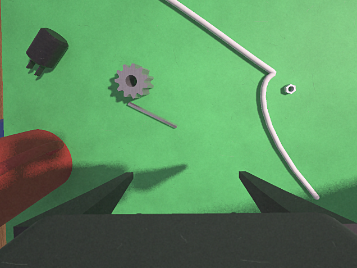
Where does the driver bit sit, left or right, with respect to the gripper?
left
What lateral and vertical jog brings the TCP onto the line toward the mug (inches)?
left by 6.6 in; down by 0.5 in
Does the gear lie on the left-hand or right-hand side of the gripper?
left
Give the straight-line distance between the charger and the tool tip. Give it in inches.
~8.1 in
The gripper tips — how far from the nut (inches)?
~6.0 in
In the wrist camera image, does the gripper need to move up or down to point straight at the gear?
up
